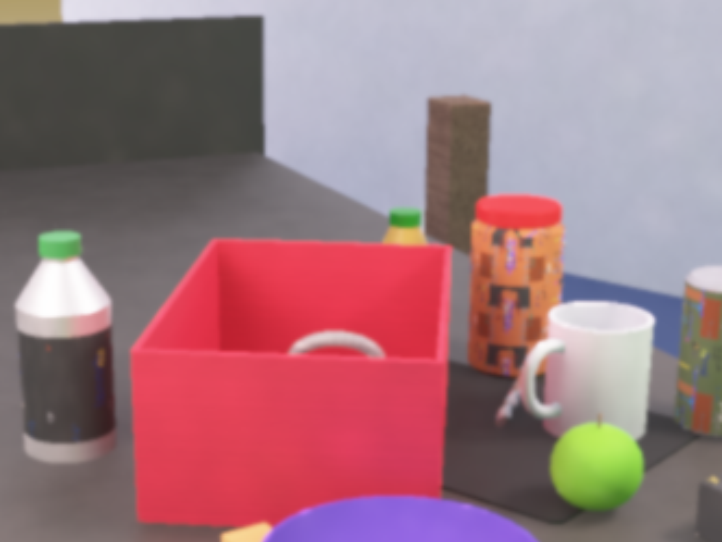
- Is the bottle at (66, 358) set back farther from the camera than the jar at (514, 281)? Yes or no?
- No
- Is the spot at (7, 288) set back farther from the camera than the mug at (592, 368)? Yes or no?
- Yes
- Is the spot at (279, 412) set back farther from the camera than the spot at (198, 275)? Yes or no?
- No
